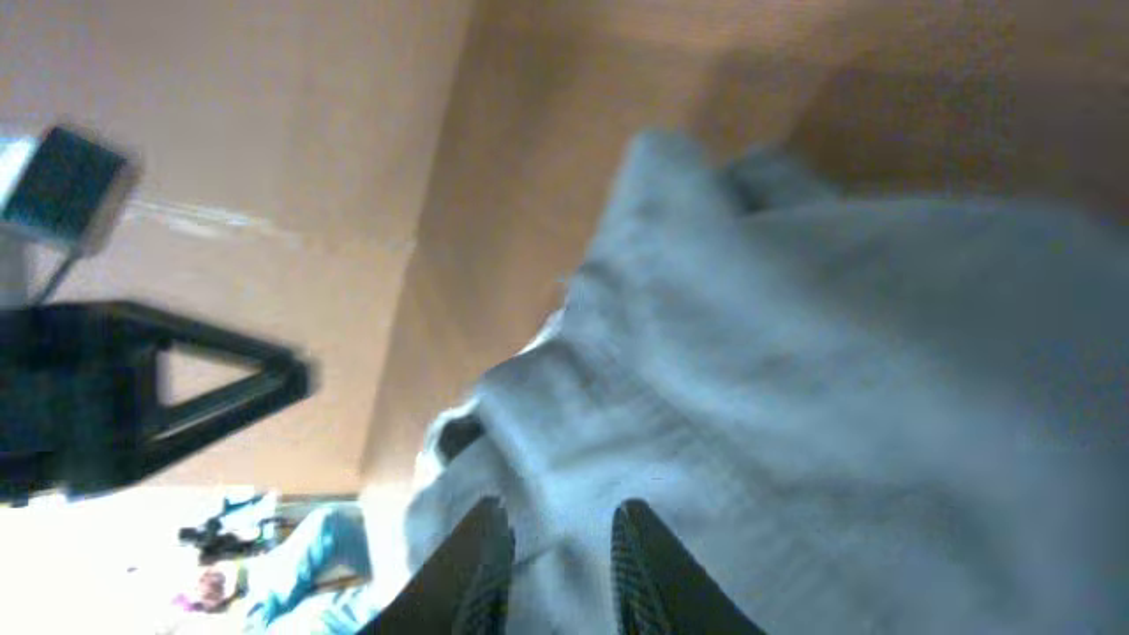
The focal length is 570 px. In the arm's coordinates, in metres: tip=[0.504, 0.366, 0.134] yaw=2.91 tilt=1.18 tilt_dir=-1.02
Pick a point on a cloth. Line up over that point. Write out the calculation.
Cloth: pixel (829, 373)
Where the gripper would land: (857, 514)
Offset right in the picture ≈ -0.001 m
Offset up in the picture ≈ 0.034 m
Picture right, in the arm's axes = (cos(yaw), sin(yaw)) = (cos(2.91), sin(2.91)) = (-0.973, 0.230)
Picture up, in the arm's axes = (-sin(yaw), cos(yaw)) = (-0.230, -0.973)
Move = offset right × picture right + offset up × picture up = -0.001 × (-0.973, 0.230) + 0.034 × (-0.230, -0.973) = (-0.007, -0.033) m
New position = tip + move = (0.504, 0.366) + (-0.007, -0.033) = (0.497, 0.333) m
Distance to move = √((-0.007)² + (-0.033)²) = 0.034 m
Already lined up (within 0.02 m)? 0.034 ≥ 0.02, so no
